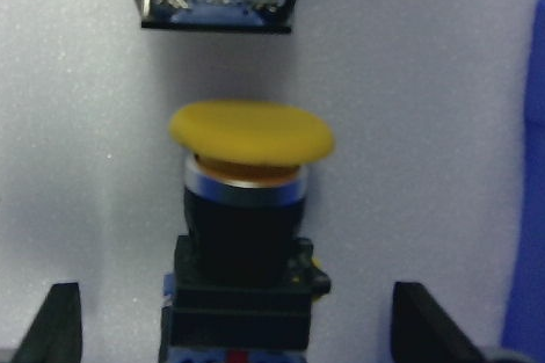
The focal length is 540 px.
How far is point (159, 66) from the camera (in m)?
0.144
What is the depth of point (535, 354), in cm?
14.7
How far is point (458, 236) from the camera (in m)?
0.154
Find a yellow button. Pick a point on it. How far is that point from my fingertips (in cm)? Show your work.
Where the fingertips would meet: at (241, 296), depth ≈ 16.0 cm
Yellow button: at (245, 132), depth ≈ 12.4 cm
Forward = object depth - fingertip depth = 12.4 - 16.0 = -3.6 cm
Right of the fingertips ≈ -0.2 cm
Down from the fingertips ≈ -5.1 cm
Total distance = √(forward² + right² + down²) = √((-3.6)² + (-0.2)² + (-5.1)²) = 6.2 cm
